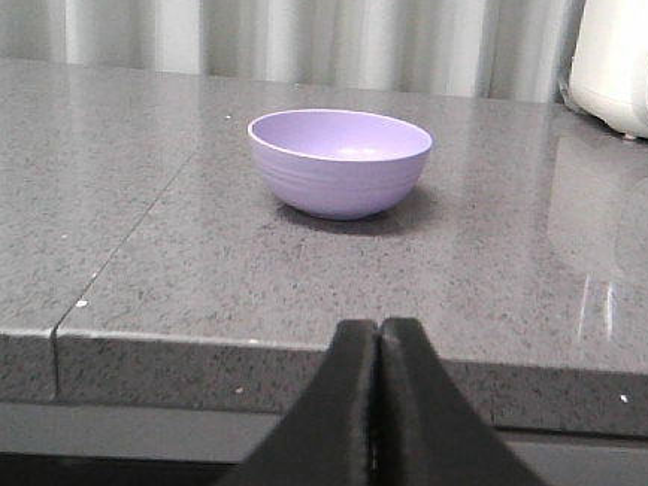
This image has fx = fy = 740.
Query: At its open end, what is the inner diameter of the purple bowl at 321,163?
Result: 13.0 cm
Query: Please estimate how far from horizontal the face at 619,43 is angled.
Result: 89 degrees
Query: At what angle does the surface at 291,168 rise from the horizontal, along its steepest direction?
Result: 74 degrees
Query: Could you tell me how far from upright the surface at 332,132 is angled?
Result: 22 degrees
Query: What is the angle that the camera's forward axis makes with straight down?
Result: 66 degrees
